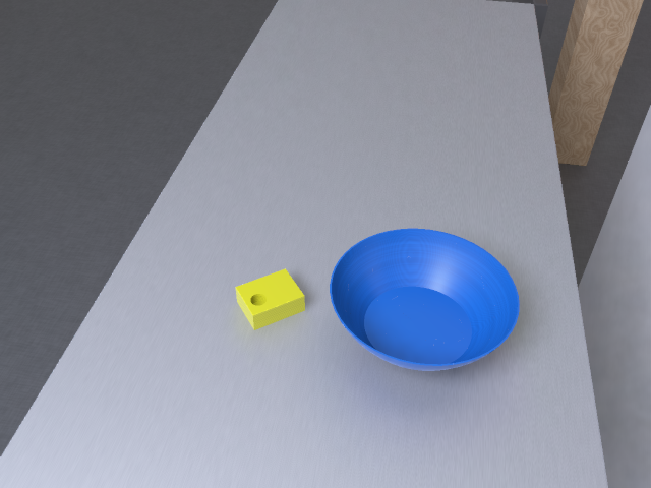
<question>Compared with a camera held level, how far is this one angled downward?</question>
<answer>~42 deg</answer>
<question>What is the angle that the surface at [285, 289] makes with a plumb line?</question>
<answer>~90 deg</answer>
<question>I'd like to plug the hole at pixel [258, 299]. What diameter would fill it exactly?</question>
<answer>~18 mm</answer>
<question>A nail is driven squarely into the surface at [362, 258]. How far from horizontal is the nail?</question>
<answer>~31 deg</answer>
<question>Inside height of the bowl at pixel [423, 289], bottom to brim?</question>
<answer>~57 mm</answer>
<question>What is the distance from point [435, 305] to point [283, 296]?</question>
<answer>~176 mm</answer>
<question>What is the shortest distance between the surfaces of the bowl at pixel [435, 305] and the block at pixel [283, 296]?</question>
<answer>~44 mm</answer>
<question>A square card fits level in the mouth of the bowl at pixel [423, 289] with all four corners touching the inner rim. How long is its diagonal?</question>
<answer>~195 mm</answer>
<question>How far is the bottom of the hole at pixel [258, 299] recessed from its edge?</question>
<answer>~13 mm</answer>
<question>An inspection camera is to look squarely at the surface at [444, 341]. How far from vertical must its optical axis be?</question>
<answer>~0 deg</answer>
